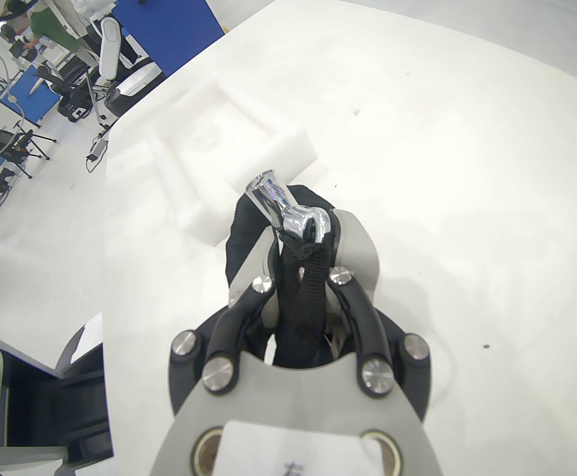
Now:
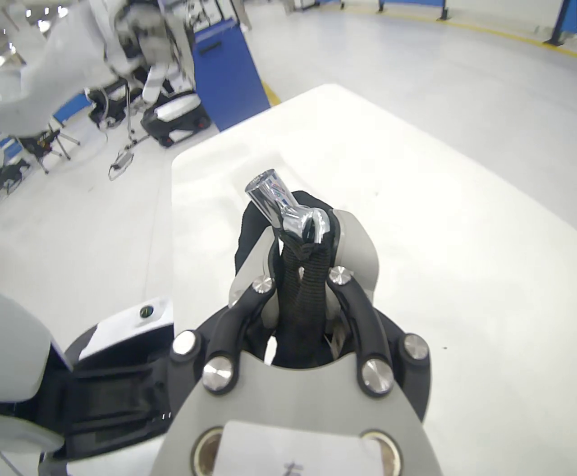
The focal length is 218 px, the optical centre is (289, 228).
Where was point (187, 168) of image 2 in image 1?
[124, 133]
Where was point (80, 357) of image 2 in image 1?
[71, 361]
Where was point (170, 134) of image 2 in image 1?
hidden
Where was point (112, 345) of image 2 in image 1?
[99, 346]
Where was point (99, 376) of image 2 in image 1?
[91, 379]
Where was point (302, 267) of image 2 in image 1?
moved
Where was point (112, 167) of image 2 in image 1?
[88, 158]
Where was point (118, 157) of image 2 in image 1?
[92, 147]
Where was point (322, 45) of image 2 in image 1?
out of view
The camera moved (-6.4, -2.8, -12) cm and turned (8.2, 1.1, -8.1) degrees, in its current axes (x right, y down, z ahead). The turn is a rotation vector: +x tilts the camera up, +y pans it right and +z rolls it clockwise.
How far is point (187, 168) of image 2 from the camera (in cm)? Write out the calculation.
Same point in image 1: (124, 133)
Lens distortion: too large to triangulate
Depth ≈ 62.6 cm
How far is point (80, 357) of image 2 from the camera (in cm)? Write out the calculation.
Same point in image 1: (71, 361)
Lens distortion: too large to triangulate
Depth ≈ 68.8 cm
